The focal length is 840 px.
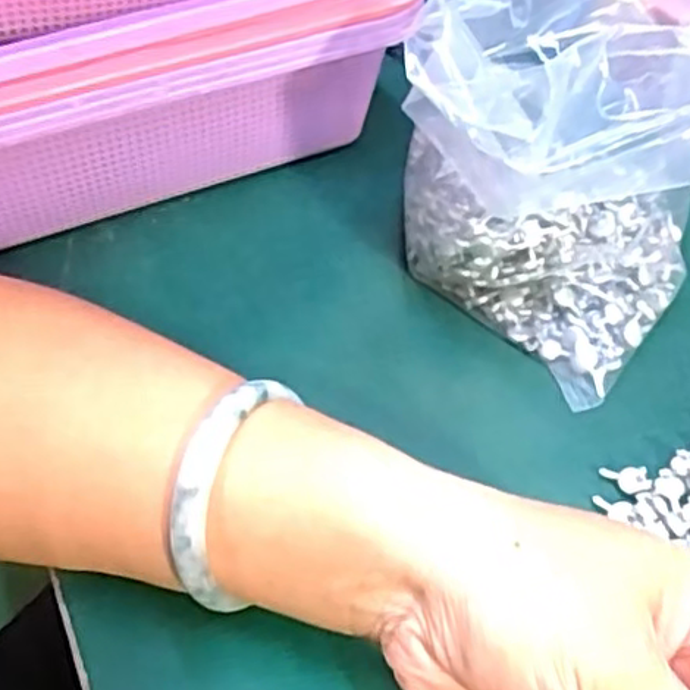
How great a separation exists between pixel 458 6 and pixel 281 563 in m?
0.24

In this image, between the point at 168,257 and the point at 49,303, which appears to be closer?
the point at 49,303

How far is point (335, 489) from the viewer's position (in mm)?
228

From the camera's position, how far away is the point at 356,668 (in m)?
0.27

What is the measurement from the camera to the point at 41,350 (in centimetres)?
26.0

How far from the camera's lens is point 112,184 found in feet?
1.25

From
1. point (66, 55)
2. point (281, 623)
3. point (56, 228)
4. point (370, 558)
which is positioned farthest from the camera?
point (56, 228)

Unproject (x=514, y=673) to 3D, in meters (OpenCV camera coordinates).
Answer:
(0.039, 0.074, 0.194)

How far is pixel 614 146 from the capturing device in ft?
0.93

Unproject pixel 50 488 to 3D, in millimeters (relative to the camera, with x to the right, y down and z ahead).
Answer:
(-86, 42, 250)

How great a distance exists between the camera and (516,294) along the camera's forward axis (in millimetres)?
362

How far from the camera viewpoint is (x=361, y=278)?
390mm

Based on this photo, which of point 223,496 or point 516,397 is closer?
point 223,496

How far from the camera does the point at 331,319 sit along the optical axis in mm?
369

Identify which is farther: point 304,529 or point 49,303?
point 49,303

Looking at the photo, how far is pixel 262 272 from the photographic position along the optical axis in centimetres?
39.4

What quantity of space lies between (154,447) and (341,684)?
0.310 ft

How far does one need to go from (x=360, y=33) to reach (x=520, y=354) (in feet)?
0.53

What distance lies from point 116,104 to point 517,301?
0.19m

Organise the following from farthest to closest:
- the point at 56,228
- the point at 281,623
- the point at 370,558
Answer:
the point at 56,228
the point at 281,623
the point at 370,558

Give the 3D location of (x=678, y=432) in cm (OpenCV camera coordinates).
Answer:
(13.0, 3.4, 32.8)

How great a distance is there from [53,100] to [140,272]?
92 millimetres

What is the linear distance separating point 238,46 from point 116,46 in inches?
1.99
